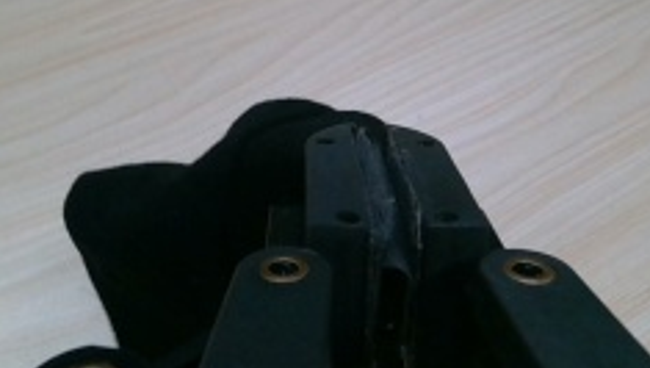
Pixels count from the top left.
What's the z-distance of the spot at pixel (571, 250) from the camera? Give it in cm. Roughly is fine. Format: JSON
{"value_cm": 29}
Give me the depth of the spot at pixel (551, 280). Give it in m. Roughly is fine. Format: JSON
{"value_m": 0.07}
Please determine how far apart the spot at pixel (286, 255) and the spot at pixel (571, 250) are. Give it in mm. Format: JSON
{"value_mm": 247}
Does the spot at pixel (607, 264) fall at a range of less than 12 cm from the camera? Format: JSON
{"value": false}
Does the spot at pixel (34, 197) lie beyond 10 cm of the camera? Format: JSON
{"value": true}
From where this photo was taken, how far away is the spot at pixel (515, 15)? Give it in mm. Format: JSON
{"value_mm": 371}
